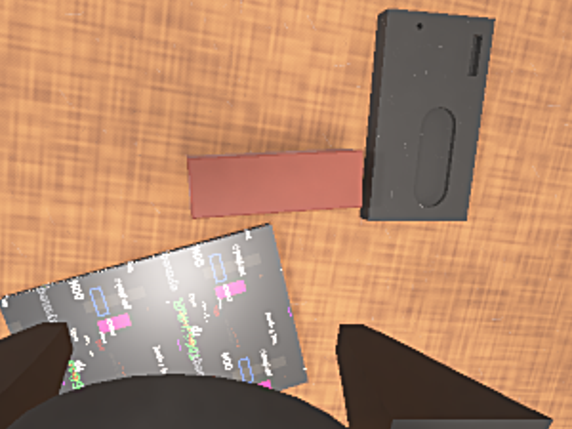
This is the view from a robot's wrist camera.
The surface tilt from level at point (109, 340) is 0°.
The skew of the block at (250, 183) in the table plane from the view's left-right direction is 1°.
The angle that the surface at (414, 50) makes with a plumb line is 90°.
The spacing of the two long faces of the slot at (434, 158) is 0.030 m.
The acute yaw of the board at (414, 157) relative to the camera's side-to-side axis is 87°.
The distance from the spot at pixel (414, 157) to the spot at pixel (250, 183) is 0.140 m.
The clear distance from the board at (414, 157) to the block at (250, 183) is 0.018 m.
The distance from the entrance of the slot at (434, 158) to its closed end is 0.005 m.
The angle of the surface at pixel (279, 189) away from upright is 90°.
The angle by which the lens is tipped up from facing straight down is 18°.
